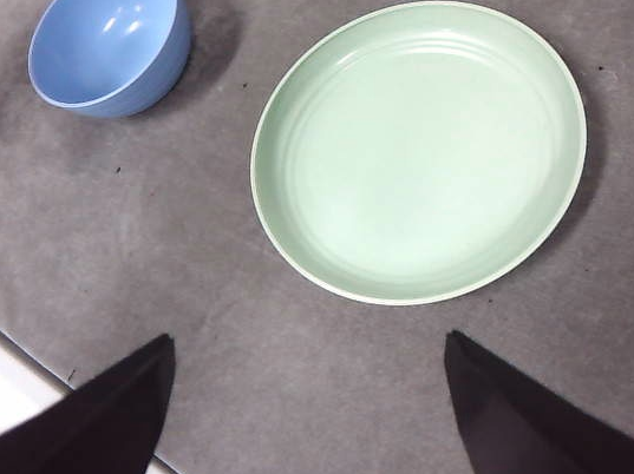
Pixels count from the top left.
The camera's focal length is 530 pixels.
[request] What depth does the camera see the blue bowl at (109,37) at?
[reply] about 45.4 cm
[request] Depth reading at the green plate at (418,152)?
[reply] about 34.4 cm
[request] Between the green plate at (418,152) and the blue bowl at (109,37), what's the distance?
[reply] about 29.3 cm
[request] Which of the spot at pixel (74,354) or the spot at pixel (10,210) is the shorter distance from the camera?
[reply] the spot at pixel (74,354)
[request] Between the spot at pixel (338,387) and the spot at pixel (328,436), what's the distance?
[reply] about 2.8 cm
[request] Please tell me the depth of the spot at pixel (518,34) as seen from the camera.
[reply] about 32.4 cm
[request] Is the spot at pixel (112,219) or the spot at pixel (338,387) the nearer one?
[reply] the spot at pixel (338,387)
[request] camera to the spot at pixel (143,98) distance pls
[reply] about 39.9 cm
